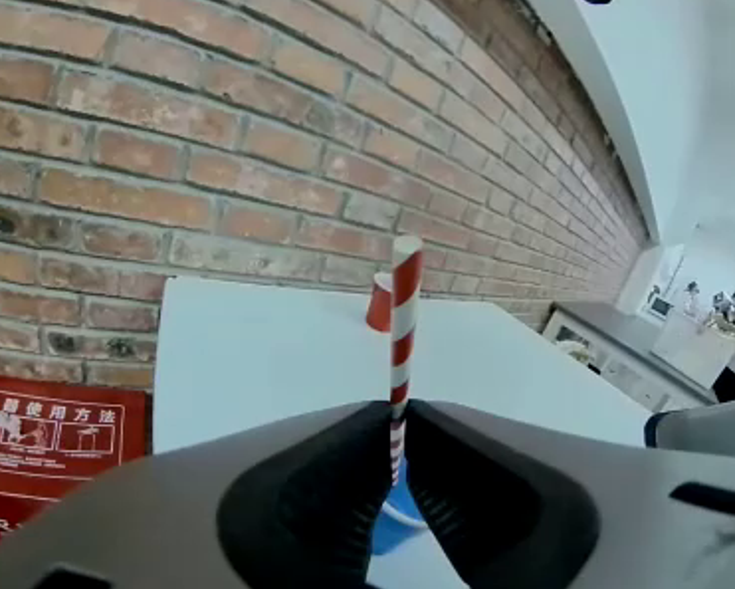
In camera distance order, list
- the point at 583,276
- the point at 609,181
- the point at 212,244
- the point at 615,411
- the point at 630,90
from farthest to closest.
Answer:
1. the point at 583,276
2. the point at 609,181
3. the point at 630,90
4. the point at 615,411
5. the point at 212,244

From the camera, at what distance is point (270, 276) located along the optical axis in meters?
0.504

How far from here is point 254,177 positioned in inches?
16.09

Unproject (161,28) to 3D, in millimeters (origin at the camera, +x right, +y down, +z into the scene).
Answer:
(-265, -312, 247)

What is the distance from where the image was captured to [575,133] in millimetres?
751

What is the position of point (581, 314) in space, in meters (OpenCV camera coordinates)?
(1.043, 0.122, 1.264)

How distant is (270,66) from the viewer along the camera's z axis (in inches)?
13.15

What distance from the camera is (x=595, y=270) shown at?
1505 millimetres

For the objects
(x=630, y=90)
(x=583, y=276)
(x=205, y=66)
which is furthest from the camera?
(x=583, y=276)

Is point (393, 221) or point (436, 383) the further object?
point (393, 221)

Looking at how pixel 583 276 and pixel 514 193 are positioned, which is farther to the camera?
pixel 583 276

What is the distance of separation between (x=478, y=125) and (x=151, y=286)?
684 mm

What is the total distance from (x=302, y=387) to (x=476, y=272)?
0.640 meters

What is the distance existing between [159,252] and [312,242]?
0.790 feet

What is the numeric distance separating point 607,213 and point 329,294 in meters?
1.498

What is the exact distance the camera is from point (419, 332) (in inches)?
21.77

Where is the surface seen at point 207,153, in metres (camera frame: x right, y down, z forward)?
(-0.223, -0.185, 0.359)

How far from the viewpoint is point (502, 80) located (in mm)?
519

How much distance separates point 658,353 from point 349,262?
1.441 meters

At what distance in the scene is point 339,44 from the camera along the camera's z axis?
35.4 centimetres

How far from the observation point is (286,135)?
0.397 m

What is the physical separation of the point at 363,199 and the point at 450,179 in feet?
0.706

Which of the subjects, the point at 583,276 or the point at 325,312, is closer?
the point at 325,312
